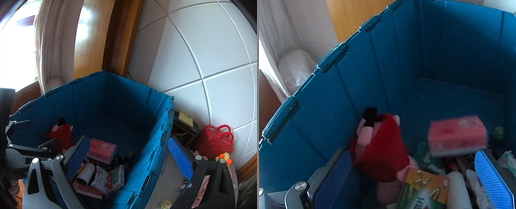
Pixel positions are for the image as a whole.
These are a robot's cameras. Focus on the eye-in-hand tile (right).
please estimate depth for the blue crate seen at 472,57
No need to be exact.
46 centimetres
The cardboard roll seen at 458,198: less than 20 centimetres from camera? (Y/N)
N
How far would I have to move to get from the pink tissue pack seen at 457,135 to the surface at 390,34 in a straight line? No need to be exact.
26 centimetres
Estimate the distance that separates the surface at 321,118 and the surface at 285,132. No need to be exact.
6 centimetres
Give me the direct distance from the red plush toy seen at 383,149 to the cardboard roll seen at 458,198. No need to be exact.
16 centimetres
How far back from the lens is the red plush toy seen at 383,149? No need to be exact.
27 centimetres
Would you say the pink tissue pack seen at 457,135 sits under 19 centimetres away from the camera? (Y/N)
N
Camera distance of the surface at 321,118? No need to be exact.
23 centimetres
